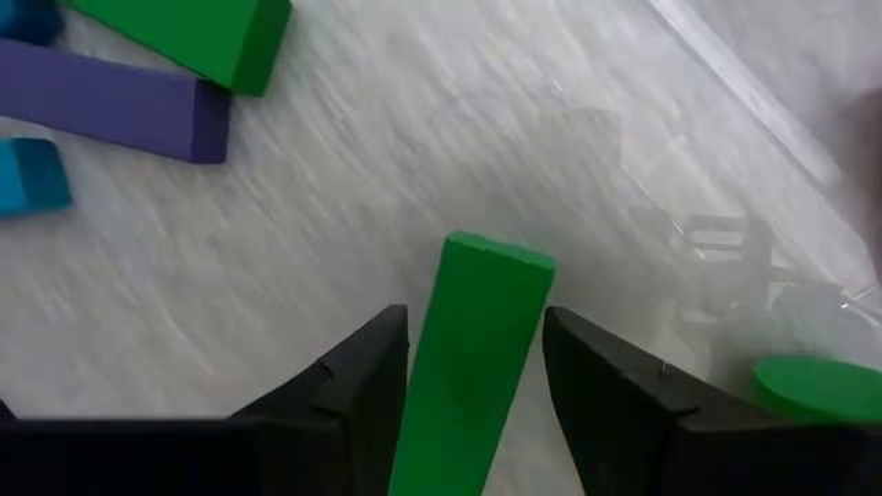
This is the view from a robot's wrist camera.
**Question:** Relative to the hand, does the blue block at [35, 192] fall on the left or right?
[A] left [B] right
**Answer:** A

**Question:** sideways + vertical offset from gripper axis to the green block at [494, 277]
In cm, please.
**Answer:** Right 0.3 cm, up 0.8 cm.

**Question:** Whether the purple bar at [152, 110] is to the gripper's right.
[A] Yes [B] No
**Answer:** B

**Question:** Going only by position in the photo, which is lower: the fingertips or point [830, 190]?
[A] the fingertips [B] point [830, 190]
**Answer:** A

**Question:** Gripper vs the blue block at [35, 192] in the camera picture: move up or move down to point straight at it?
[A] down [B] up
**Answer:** B

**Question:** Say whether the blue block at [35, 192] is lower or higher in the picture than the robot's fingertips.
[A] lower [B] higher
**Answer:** B

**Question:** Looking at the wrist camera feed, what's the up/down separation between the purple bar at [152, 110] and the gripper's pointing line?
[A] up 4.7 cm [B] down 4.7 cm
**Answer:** A

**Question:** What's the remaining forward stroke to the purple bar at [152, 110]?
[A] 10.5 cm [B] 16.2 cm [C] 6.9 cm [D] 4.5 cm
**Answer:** D

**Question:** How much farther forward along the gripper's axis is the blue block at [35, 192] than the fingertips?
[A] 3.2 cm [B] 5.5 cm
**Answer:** B

